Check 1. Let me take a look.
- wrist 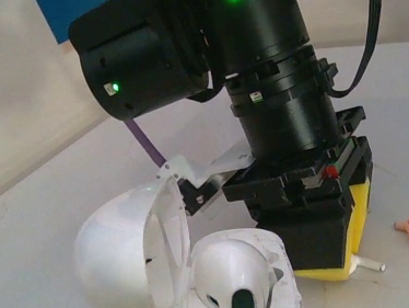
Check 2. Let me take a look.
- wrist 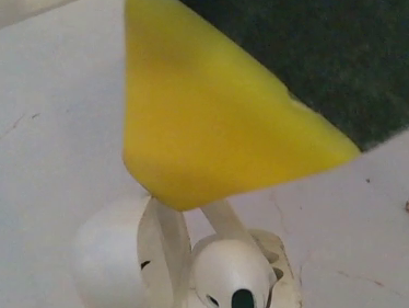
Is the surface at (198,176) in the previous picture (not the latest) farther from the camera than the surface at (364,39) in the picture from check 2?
yes

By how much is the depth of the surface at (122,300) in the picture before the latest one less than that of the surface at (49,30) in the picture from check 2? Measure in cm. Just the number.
46.6

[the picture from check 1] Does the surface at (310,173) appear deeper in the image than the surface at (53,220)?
no

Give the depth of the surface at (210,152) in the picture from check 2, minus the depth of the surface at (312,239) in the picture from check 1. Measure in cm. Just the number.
-18.5

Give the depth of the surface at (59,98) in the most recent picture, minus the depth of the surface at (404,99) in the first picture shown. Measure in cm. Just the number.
-9.6

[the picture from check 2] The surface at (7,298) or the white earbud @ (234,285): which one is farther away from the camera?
surface at (7,298)

